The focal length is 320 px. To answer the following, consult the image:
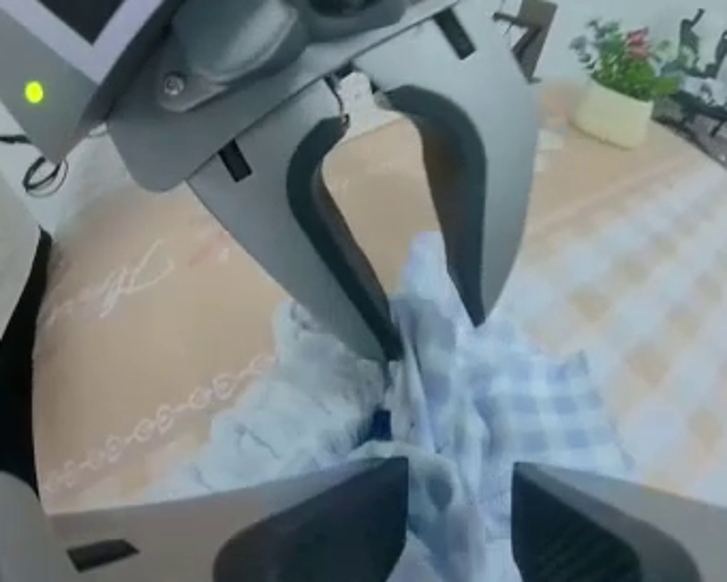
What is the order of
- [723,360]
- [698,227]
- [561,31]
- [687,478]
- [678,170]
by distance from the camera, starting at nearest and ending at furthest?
[687,478]
[723,360]
[698,227]
[678,170]
[561,31]

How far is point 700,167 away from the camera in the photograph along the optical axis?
320 millimetres

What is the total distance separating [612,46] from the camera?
0.290m

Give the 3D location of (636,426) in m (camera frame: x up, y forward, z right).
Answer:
(-0.098, 0.161, 0.182)

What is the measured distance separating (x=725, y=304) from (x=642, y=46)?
0.363 metres

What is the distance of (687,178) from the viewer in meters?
0.306

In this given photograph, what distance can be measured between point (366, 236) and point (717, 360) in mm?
340

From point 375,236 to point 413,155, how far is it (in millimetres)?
134

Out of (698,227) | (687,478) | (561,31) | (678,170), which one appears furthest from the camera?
(561,31)

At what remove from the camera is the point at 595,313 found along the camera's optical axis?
0.713 ft

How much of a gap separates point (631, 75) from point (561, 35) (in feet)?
4.980

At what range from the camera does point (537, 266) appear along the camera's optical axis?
0.251 meters

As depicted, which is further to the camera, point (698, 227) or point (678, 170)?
point (678, 170)

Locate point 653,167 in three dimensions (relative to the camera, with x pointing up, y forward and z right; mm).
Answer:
(186, 324, 401)

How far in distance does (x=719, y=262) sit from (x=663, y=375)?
0.199 m

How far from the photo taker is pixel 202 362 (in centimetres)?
24.0

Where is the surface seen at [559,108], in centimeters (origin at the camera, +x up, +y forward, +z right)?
(31.8, 43.3, 31.0)

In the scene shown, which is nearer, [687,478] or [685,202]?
[687,478]

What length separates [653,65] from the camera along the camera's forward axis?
0.279 m

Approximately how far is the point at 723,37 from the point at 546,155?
109.99 inches

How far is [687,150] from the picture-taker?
0.348 metres

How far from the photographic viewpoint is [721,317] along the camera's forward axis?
0.184 m
